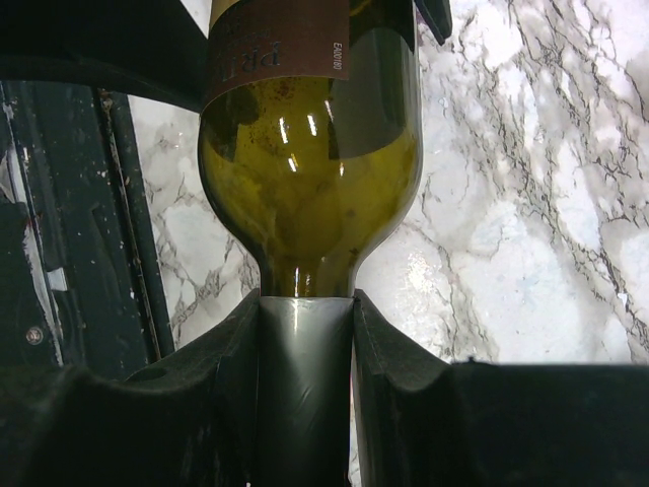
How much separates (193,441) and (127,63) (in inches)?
4.91

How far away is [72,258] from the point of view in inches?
11.11

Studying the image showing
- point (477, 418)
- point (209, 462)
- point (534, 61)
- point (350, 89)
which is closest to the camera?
point (477, 418)

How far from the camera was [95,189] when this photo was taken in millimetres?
282

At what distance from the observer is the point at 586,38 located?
266mm

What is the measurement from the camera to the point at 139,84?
0.461ft

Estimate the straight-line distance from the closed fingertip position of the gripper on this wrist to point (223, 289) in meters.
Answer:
0.146

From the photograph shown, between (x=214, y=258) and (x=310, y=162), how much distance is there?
0.193 meters

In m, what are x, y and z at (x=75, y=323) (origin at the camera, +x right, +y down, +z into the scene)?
(-0.181, 0.055, 0.282)

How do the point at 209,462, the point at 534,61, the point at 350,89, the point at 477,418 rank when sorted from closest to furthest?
1. the point at 477,418
2. the point at 209,462
3. the point at 350,89
4. the point at 534,61

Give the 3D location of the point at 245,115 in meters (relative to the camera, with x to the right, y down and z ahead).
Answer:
(-0.022, -0.035, 0.105)

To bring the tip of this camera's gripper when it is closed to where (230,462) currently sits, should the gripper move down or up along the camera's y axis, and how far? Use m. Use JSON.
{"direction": "down", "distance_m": 0.029}

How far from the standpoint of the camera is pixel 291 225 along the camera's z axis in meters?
0.109

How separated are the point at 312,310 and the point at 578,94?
263 mm

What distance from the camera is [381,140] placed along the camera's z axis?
108 mm

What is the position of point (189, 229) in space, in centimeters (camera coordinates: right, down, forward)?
(-9.7, -1.2, 27.8)

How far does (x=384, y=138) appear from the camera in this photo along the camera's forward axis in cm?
10.9

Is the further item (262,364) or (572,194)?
(572,194)

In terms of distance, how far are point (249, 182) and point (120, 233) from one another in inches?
8.50

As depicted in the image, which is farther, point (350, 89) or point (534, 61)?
point (534, 61)

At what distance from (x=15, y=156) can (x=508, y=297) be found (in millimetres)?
360

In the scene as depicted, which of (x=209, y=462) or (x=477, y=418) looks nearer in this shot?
(x=477, y=418)

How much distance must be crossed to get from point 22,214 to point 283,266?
0.265 m

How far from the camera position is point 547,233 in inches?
10.59

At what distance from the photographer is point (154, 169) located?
0.914ft

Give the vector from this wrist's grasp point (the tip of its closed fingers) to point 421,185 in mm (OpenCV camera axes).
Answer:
(70, -61, 123)

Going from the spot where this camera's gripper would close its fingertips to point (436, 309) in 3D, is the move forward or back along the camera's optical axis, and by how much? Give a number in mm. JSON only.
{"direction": "forward", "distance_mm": 124}
